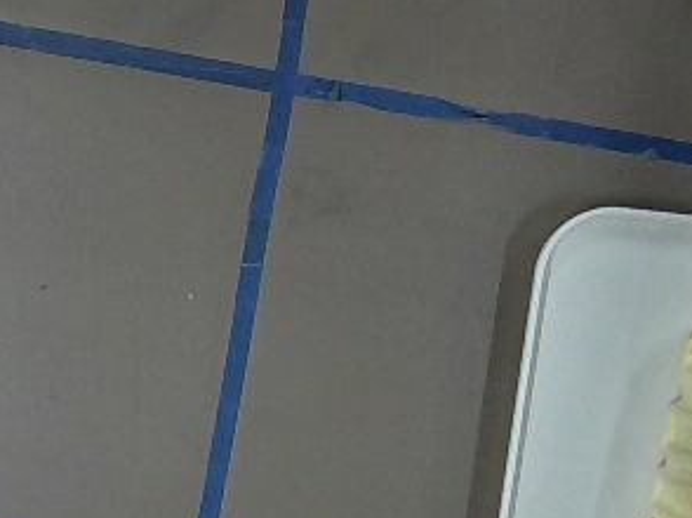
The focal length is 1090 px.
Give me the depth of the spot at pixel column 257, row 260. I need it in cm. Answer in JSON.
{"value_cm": 50.7}
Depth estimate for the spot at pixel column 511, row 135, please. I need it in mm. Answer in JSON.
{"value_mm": 518}
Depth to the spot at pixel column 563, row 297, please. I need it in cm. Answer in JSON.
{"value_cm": 53.0}
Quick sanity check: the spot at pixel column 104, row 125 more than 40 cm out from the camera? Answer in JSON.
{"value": true}
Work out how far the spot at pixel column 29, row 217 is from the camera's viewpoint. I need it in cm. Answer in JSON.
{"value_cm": 48.9}
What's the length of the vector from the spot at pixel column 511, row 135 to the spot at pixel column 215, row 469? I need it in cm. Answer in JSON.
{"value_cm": 21.1}
